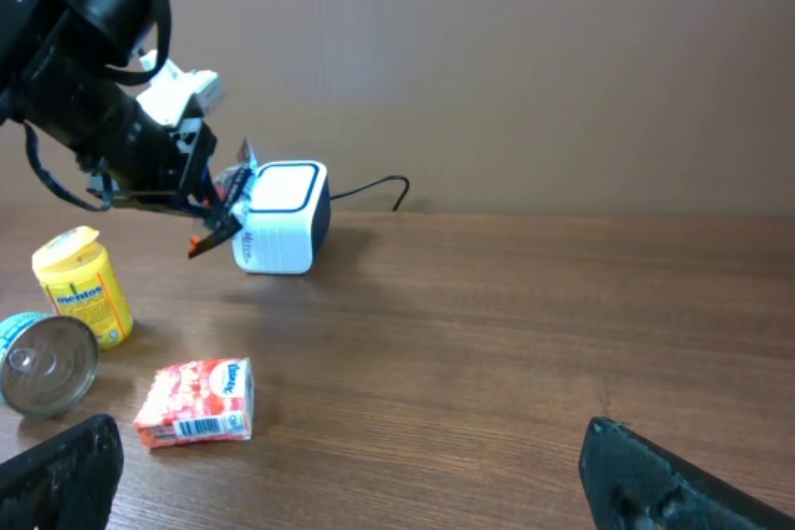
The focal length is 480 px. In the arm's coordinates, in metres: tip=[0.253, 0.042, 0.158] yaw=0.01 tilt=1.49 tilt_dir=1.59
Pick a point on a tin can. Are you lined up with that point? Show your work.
Tin can: at (37, 352)
Going straight down, the gripper lands: below the picture
Error right in the picture: about -0.238 m
Error up in the picture: about 0.196 m
Picture right, in the arm's axes = (cos(yaw), sin(yaw)) = (cos(0.01), sin(0.01)) = (1.000, 0.010)
Picture up, in the arm's axes = (-sin(yaw), cos(yaw)) = (-0.010, 1.000)
Move = error right * picture right + error up * picture up = -0.238 * (1.000, 0.010) + 0.196 * (-0.010, 1.000) = (-0.240, 0.194) m
Target = tip + move = (0.253, 0.042) + (-0.240, 0.194) = (0.013, 0.236) m
Distance to move = sqrt((-0.240)^2 + 0.194^2) = 0.309 m
Lined up (within 0.02 m)? 0.309 >= 0.02, so no
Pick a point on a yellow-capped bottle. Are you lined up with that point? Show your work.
Yellow-capped bottle: at (72, 270)
Going straight down, the gripper lands: below the picture
Error right in the picture: about -0.236 m
Error up in the picture: about 0.261 m
Picture right, in the arm's axes = (cos(yaw), sin(yaw)) = (cos(0.01), sin(0.01)) = (1.000, 0.010)
Picture up, in the arm's axes = (-sin(yaw), cos(yaw)) = (-0.010, 1.000)
Move = error right * picture right + error up * picture up = -0.236 * (1.000, 0.010) + 0.261 * (-0.010, 1.000) = (-0.239, 0.259) m
Target = tip + move = (0.253, 0.042) + (-0.239, 0.259) = (0.014, 0.301) m
Distance to move = sqrt((-0.239)^2 + 0.259^2) = 0.352 m
Lined up (within 0.02 m)? 0.352 >= 0.02, so no
